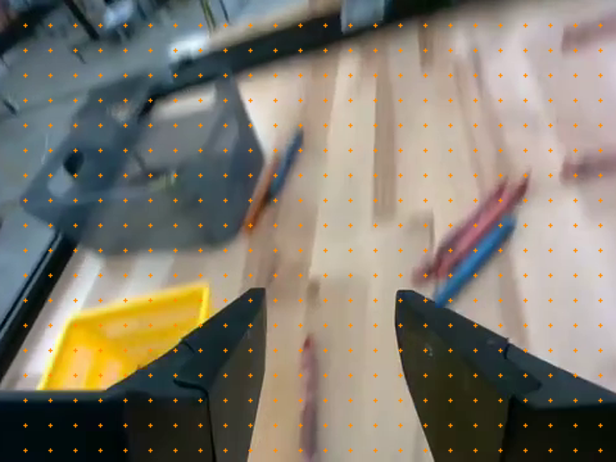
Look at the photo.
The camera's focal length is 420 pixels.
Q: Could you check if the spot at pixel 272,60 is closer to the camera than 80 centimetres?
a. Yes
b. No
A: a
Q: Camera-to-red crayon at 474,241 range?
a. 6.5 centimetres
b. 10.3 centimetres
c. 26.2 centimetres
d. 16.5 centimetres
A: c
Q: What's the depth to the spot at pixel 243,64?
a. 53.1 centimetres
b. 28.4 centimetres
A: a
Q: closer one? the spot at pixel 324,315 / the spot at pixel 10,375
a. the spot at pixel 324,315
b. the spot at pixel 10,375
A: a
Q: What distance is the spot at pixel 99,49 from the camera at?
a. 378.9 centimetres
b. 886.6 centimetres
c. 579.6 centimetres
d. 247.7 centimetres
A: a
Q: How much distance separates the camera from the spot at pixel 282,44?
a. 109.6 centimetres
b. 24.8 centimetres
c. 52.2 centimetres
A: c
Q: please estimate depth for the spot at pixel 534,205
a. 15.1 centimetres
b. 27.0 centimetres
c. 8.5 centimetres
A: b
